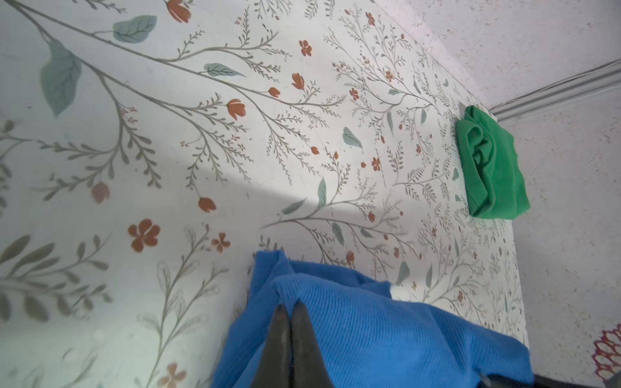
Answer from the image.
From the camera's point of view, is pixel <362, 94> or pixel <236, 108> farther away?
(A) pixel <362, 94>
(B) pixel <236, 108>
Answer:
A
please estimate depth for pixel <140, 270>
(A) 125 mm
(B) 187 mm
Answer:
A
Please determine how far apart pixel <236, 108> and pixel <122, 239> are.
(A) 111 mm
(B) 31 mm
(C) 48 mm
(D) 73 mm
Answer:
A
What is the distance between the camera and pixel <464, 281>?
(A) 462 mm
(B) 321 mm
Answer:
B
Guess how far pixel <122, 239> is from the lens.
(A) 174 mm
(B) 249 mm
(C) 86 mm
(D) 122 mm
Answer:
D
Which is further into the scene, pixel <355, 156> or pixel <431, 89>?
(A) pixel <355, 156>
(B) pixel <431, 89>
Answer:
B
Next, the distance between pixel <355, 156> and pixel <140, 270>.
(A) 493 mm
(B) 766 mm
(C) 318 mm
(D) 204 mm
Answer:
D
